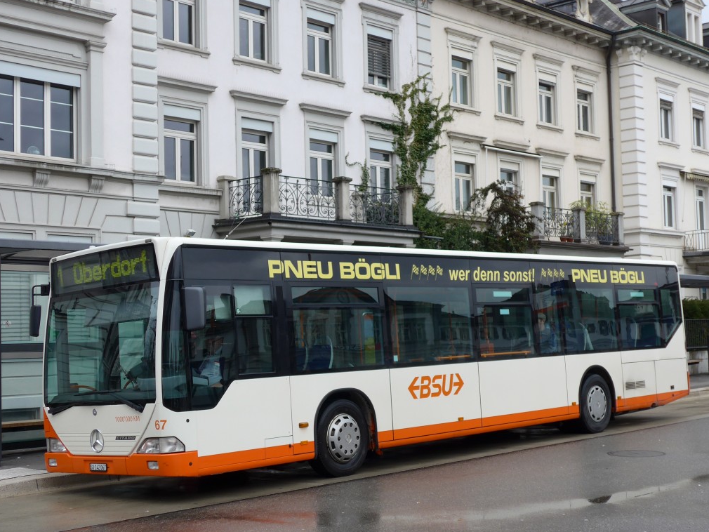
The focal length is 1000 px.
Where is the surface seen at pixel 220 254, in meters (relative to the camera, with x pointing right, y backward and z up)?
(-1.52, -11.35, 0.13)

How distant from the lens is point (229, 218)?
23640 mm

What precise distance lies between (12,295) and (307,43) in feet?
42.3

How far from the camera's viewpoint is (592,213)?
34.0 metres

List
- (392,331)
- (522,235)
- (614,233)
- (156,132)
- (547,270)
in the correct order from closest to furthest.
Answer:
1. (392,331)
2. (547,270)
3. (156,132)
4. (522,235)
5. (614,233)

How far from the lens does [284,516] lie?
9475 mm

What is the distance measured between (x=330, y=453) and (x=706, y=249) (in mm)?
30811

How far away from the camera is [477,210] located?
3048 centimetres

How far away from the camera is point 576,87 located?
116 ft

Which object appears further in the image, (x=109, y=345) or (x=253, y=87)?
(x=253, y=87)

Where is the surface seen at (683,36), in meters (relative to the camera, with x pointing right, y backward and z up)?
(13.34, -40.62, 9.33)

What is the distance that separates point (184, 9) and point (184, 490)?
48.7 ft

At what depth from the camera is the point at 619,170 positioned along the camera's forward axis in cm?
3683

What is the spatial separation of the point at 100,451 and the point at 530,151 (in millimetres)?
24322

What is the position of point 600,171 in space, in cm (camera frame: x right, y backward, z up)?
(897, -3643, 344)

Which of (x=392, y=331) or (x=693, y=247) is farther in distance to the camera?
(x=693, y=247)

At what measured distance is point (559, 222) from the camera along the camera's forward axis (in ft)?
108

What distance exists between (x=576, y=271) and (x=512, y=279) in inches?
69.7

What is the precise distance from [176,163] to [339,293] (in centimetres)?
1177

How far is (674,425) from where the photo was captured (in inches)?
671

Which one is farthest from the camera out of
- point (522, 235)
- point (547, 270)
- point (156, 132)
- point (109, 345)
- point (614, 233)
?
point (614, 233)

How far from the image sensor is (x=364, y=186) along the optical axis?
25.5 m

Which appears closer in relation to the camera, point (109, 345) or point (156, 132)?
point (109, 345)
